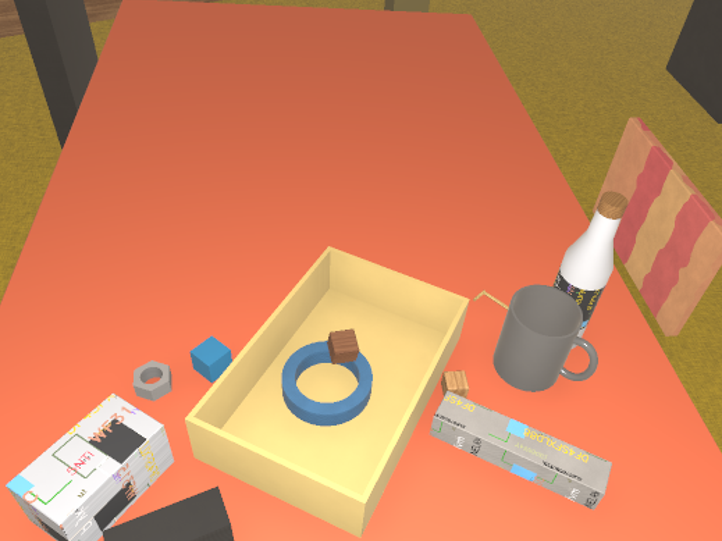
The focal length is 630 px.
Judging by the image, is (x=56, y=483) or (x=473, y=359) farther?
(x=473, y=359)

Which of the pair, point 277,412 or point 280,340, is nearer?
point 277,412

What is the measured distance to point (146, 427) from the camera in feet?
2.066

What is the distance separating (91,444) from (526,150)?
896 millimetres

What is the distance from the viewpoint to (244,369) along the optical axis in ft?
2.329

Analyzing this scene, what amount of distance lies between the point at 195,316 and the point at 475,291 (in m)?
0.386

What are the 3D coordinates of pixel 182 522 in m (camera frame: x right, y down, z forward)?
(-0.163, 0.232, 0.585)

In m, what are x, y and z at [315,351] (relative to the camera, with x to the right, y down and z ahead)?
(-0.055, 0.099, 0.767)

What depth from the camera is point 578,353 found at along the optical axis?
0.820m

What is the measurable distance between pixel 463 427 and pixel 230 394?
10.26 inches

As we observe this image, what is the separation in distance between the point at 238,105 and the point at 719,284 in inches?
69.01

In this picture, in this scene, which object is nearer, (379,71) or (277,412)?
(277,412)

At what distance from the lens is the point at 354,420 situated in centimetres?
72.6

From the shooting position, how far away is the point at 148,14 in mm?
1493

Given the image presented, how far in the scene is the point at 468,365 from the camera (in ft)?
2.614

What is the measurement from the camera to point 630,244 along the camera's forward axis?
208.0cm

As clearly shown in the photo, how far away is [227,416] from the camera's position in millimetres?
714
